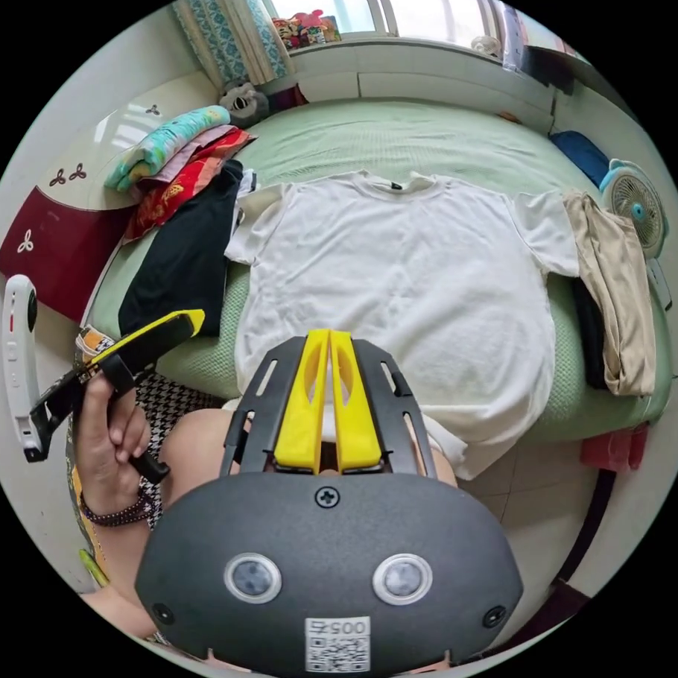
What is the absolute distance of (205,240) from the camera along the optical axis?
33.7 centimetres

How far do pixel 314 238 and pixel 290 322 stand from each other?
0.529ft

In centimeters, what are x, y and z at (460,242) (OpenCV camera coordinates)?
(20.2, -16.0, 29.2)

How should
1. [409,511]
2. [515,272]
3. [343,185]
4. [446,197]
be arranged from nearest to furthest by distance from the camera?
1. [409,511]
2. [515,272]
3. [446,197]
4. [343,185]

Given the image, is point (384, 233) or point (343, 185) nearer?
point (384, 233)

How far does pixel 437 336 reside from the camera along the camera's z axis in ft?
0.822

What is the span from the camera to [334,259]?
1.069 feet

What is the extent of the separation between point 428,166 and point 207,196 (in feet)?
1.768

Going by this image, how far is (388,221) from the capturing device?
0.330 metres

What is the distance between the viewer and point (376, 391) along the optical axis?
8.0 centimetres

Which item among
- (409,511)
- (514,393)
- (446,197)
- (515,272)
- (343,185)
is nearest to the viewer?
(409,511)

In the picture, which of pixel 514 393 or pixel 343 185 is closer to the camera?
pixel 514 393

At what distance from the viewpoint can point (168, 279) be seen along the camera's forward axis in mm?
334

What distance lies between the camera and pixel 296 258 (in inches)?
13.39

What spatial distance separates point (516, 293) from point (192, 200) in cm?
73.5

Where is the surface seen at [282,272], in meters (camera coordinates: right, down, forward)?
(-0.097, -0.114, 0.337)

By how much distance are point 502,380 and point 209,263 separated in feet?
1.667

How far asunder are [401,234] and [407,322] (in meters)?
0.166

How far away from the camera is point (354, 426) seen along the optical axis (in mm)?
69

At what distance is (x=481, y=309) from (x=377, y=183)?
324 mm

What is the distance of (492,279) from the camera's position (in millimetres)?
259

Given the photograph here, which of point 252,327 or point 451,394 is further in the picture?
point 252,327

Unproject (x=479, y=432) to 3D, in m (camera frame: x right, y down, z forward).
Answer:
(0.190, 0.126, 0.228)
